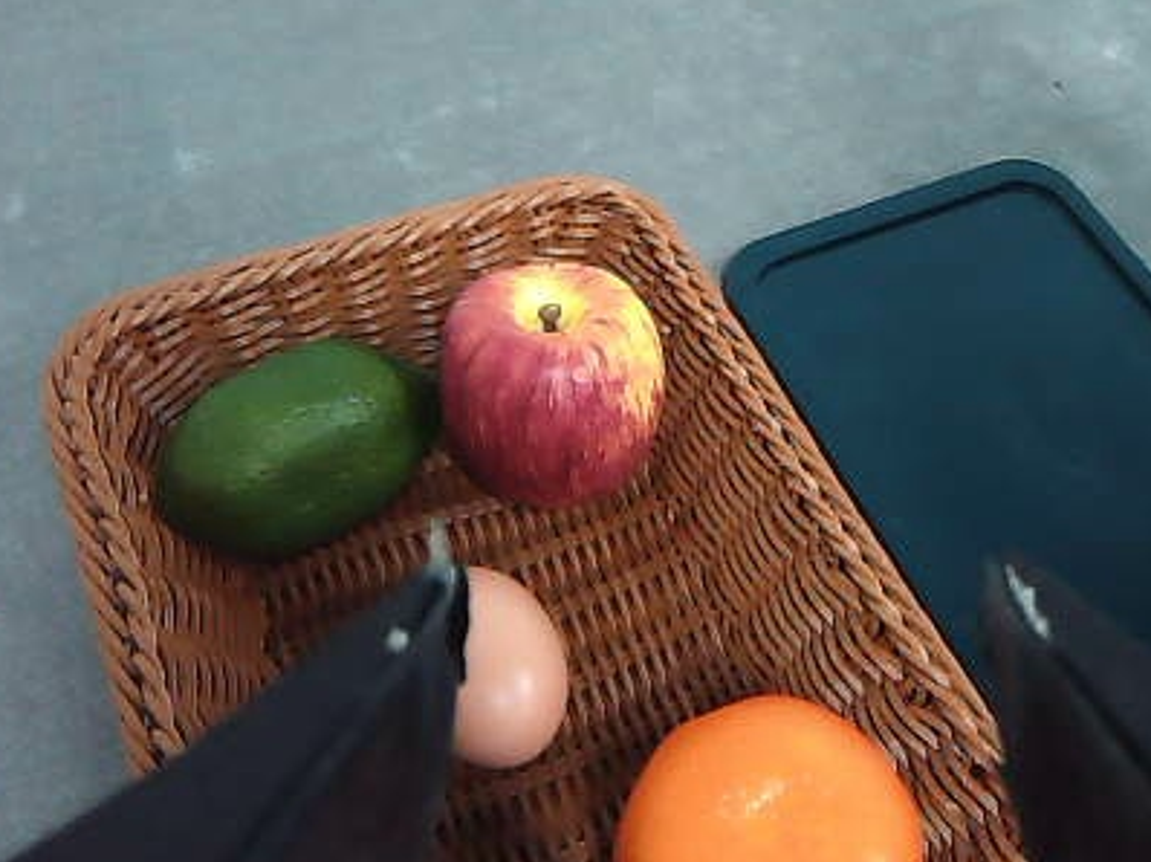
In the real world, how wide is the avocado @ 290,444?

~57mm

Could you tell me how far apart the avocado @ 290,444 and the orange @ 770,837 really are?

~176mm

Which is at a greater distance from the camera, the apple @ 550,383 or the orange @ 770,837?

The apple

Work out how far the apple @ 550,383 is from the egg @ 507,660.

~79mm

